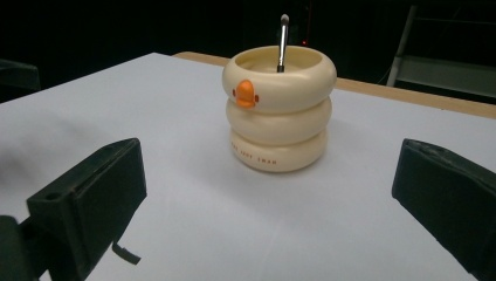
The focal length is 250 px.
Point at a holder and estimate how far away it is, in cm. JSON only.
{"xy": [279, 108], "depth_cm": 20.3}
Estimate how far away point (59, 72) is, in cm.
101.2
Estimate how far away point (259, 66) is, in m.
0.254
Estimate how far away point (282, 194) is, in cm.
22.4
